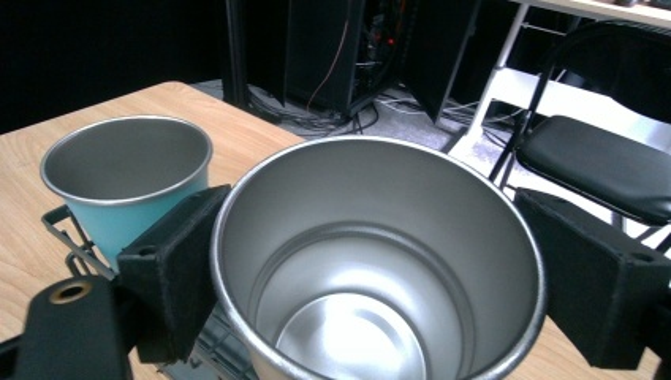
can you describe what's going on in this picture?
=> a gripper with black padded fingers is around a metal cup, seen from above with its shiny inside showing. another cup, teal on the outside, sits in a dark wire rack on a light wood-look table. behind that there's a black folding chair, some tangled cables on the floor and dark equipment.
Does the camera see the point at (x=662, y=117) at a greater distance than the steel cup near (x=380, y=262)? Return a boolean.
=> true
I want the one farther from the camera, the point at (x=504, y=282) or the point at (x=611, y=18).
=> It would be the point at (x=611, y=18).
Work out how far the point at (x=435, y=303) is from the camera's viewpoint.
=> It's 11.2 centimeters away.
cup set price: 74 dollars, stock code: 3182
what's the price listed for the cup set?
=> 74 dollars
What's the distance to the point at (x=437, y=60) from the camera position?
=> The depth is 162.4 centimeters.
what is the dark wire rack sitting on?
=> the light wood-look table
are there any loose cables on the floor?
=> yes, there's a tangle of cables on the floor in the back.
